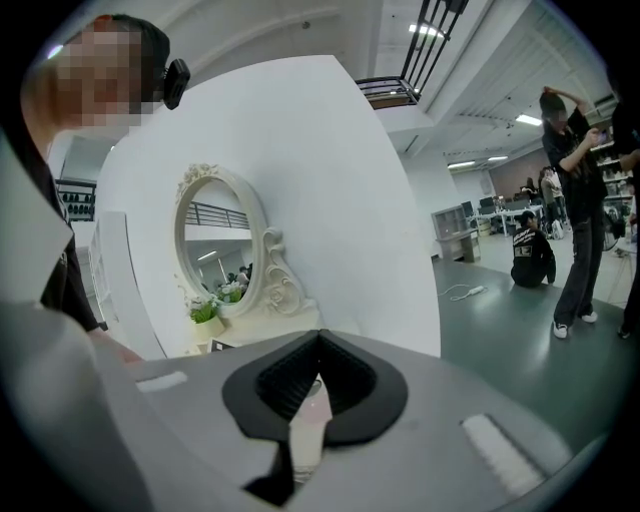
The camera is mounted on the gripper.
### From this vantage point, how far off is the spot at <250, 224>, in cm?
Its depth is about 51.4 cm.

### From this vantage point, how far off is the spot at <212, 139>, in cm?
Its depth is about 52.4 cm.

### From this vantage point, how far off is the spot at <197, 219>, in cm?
Its depth is about 60.7 cm.

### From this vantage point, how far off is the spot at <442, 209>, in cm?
Its depth is about 307.0 cm.

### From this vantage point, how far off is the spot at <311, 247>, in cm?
Its depth is about 53.0 cm.

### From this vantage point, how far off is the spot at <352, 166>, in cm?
Its depth is about 49.0 cm.

